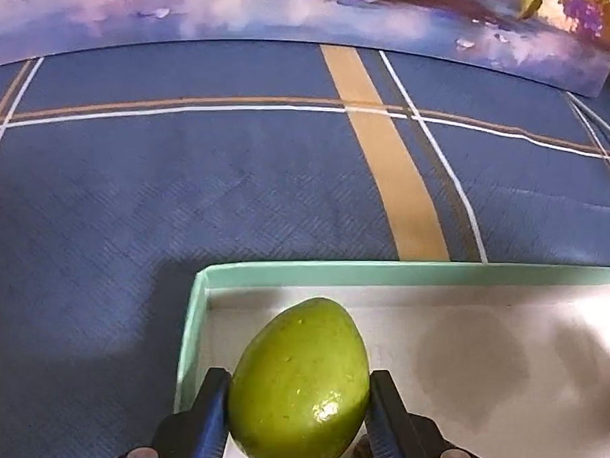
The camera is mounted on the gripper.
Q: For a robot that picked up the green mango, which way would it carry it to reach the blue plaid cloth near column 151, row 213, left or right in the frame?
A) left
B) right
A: A
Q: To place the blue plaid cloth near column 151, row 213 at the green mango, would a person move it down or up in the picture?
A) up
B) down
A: B
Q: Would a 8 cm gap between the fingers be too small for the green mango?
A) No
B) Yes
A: A
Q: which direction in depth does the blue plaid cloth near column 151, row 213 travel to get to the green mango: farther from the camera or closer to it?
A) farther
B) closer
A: B
